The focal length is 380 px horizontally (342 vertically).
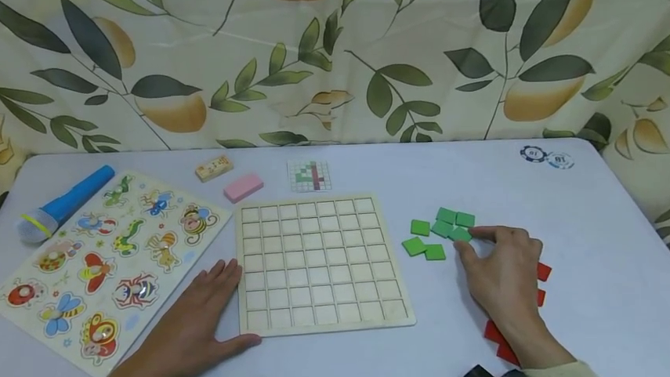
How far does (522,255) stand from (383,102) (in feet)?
0.988

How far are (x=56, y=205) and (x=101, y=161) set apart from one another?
0.418 ft

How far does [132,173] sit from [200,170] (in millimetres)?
121

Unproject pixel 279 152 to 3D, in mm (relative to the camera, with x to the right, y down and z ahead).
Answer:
(-97, -69, 652)

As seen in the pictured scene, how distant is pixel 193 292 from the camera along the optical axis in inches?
17.93

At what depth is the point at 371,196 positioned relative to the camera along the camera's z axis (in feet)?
2.017

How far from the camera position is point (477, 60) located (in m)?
0.561

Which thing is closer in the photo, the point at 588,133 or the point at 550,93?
the point at 550,93

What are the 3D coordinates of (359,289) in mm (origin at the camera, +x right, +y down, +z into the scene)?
(31, 151, 512)

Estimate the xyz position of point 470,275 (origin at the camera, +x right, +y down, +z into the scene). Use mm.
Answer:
(168, 123, 511)

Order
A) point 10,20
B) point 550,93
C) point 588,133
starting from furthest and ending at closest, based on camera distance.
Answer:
point 588,133 > point 550,93 > point 10,20

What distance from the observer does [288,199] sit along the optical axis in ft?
1.941

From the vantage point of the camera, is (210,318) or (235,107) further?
(235,107)

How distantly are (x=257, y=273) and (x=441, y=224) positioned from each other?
0.929 ft

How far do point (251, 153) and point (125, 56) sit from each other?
25.7cm

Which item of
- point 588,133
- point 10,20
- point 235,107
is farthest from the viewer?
point 588,133

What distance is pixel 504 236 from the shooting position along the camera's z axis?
51.6cm

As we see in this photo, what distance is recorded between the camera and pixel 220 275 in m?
0.489

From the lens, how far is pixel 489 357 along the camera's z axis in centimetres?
47.3

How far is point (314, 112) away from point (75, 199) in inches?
16.18

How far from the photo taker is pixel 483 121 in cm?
66.9

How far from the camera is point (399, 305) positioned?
504mm
